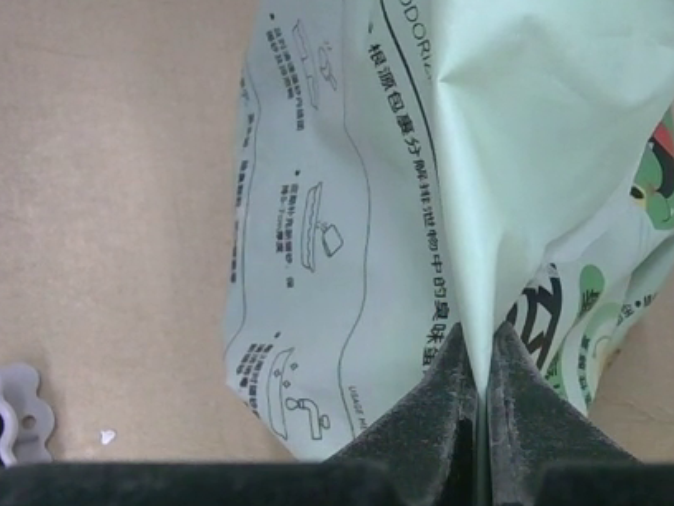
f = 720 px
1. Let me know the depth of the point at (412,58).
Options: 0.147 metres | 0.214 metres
0.147 metres
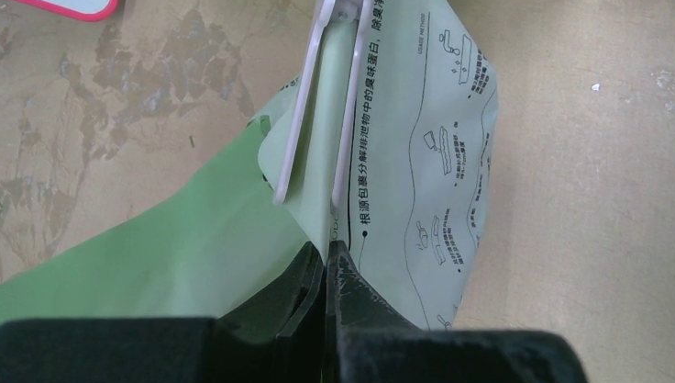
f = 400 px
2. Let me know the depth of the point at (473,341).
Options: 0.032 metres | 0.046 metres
0.032 metres
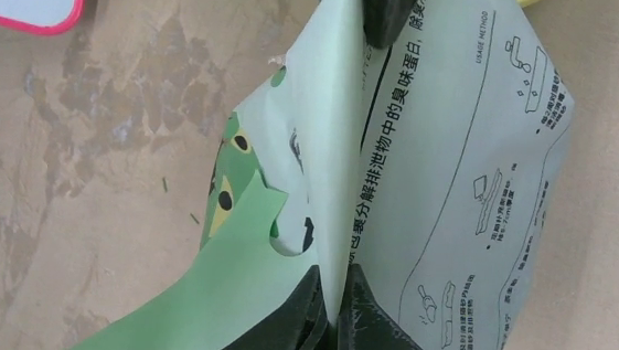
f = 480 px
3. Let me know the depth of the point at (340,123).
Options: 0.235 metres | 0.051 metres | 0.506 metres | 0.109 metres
0.109 metres
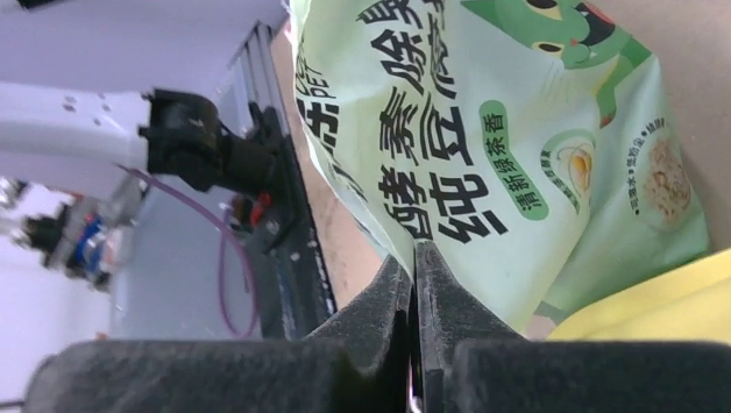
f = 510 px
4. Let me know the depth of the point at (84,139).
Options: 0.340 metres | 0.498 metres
0.498 metres
